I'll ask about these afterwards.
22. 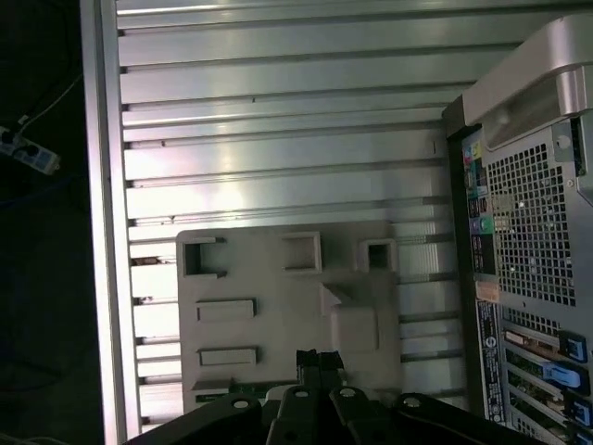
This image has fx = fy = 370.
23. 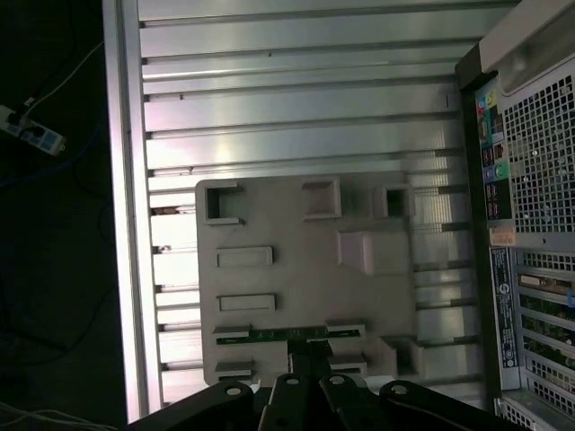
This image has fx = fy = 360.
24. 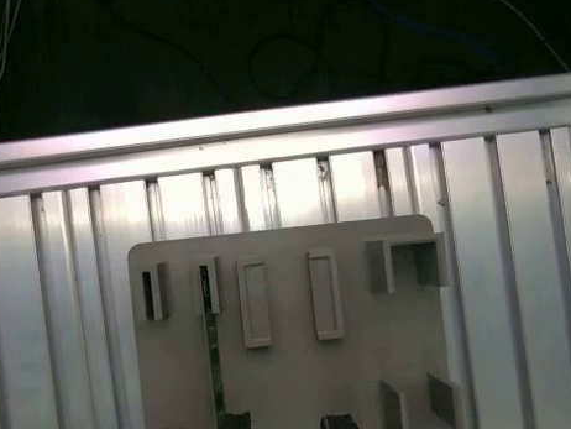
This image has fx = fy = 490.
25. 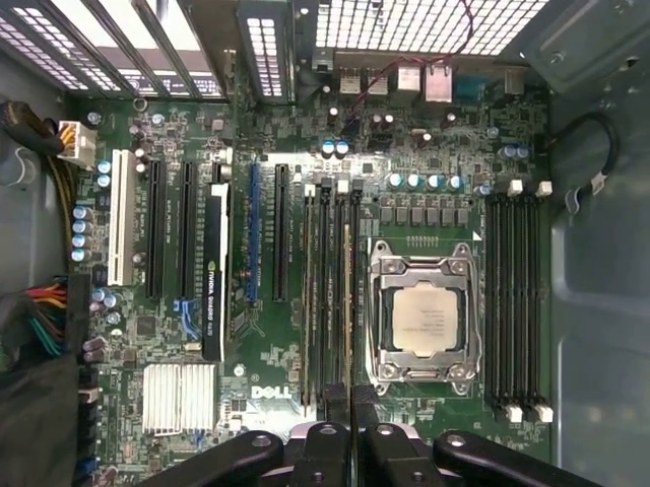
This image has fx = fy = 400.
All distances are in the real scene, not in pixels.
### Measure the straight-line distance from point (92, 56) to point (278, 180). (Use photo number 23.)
Roughly 118.2 centimetres in a straight line.

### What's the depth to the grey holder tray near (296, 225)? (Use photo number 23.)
Approximately 36.0 centimetres.

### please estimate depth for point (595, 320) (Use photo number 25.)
The depth is 23.8 centimetres.

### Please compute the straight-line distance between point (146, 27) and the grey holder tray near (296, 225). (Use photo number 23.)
It's about 26.4 centimetres.

